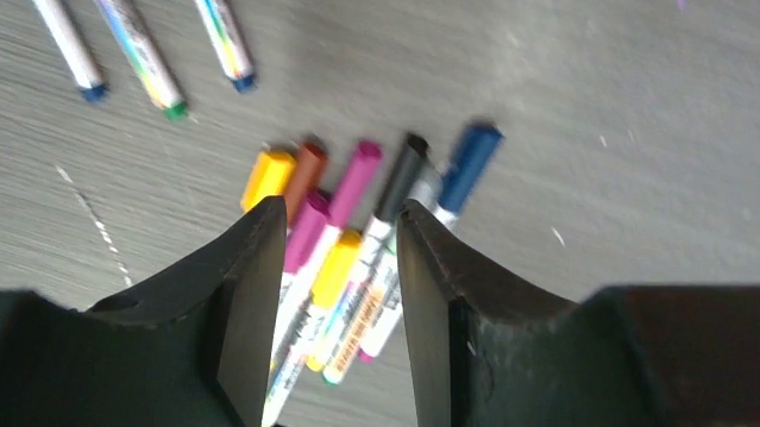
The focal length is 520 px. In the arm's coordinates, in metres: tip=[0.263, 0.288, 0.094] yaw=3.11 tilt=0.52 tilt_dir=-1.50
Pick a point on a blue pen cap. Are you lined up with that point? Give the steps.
Blue pen cap: at (485, 138)
Going straight down, the gripper lands at: (352, 123)
Gap right in the image ≈ 0.057 m
Gap up in the image ≈ -0.003 m
Image right, in the arm's axes = (cos(yaw), sin(yaw)) = (cos(3.11), sin(3.11)) = (-1.000, 0.032)
Image up, in the arm's axes = (-sin(yaw), cos(yaw)) = (-0.032, -1.000)
Move = gap right × image right + gap up × image up = 0.057 × (-1.000, 0.032) + (-0.003) × (-0.032, -1.000) = (-0.057, 0.005) m
Target = tip + move = (0.263, 0.288) + (-0.057, 0.005) = (0.206, 0.293) m
Length of the move = √((-0.057)² + 0.005²) = 0.057 m
Lined up (within 0.02 m)? 0.057 ≥ 0.02, so no
